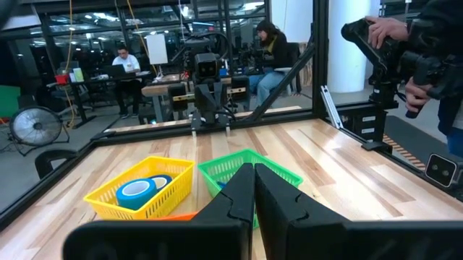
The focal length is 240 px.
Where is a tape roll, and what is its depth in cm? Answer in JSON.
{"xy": [135, 192], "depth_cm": 36.3}
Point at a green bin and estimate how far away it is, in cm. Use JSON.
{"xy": [218, 169], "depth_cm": 43.6}
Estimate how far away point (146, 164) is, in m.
0.460
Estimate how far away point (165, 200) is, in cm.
36.3
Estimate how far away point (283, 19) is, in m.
4.059
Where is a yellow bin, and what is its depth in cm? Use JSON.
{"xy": [155, 165], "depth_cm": 46.9}
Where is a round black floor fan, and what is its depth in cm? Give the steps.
Location: (36, 123)
Edges: (30, 106), (43, 146)
Apparent size = √((43 - 30)² + (146 - 106)²) = 42 px
True size ≈ 54.9 cm
Distance from the camera = focal length × true size / apparent size = 240 × 54.9 / 42 = 313.7 cm
